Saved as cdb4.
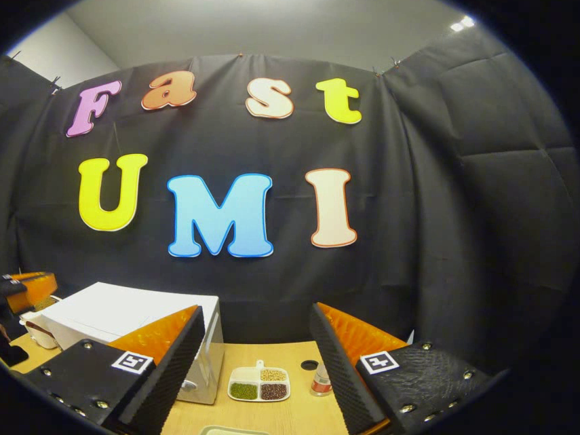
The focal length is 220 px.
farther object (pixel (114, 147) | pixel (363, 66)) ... pixel (363, 66)
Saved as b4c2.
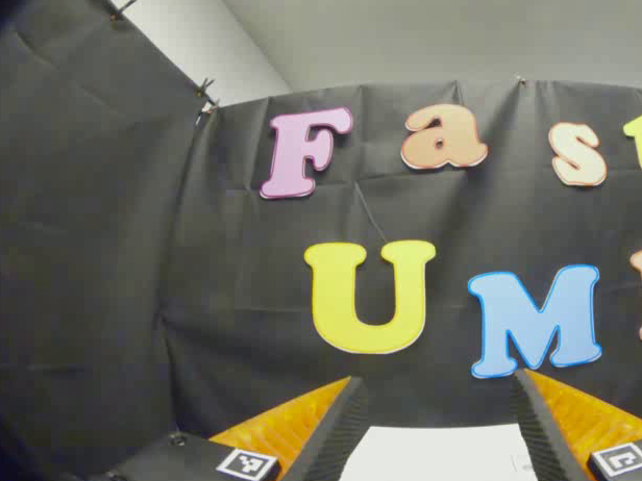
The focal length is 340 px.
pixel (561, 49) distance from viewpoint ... 155.3 centimetres
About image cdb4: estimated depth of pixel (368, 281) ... 75.8 centimetres
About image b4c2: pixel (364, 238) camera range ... 86.8 centimetres
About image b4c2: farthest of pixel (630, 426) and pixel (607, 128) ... pixel (607, 128)
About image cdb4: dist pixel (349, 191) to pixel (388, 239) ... 24.9 centimetres
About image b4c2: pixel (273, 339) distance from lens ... 85.4 centimetres
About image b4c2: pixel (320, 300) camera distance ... 84.3 centimetres
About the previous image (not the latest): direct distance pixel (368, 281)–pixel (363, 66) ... 118.0 centimetres
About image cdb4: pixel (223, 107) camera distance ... 65.3 centimetres
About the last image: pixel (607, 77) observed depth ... 156.0 centimetres
